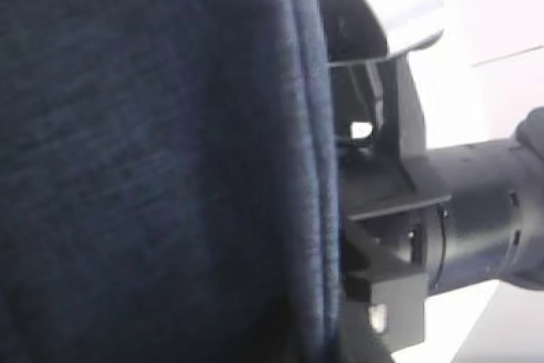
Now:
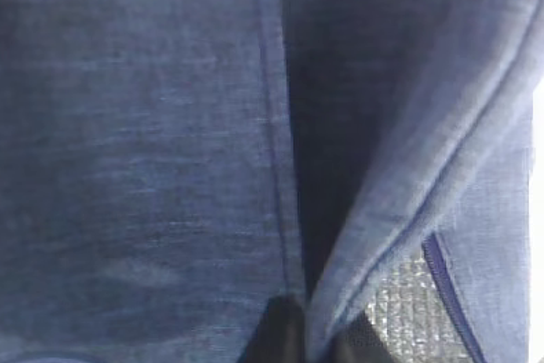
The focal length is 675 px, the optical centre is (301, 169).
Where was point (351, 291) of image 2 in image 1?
moved
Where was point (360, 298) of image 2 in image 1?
moved
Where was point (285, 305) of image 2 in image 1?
on the gripper
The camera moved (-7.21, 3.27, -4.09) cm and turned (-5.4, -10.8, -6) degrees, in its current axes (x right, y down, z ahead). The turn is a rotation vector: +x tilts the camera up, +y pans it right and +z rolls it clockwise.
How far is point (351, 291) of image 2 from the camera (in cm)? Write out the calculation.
In image 1: it moved, so can't triangulate
Depth by eye ≈ 10.0 cm
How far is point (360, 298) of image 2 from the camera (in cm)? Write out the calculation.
In image 1: it moved, so can't triangulate
Depth by eye ≈ 10.0 cm
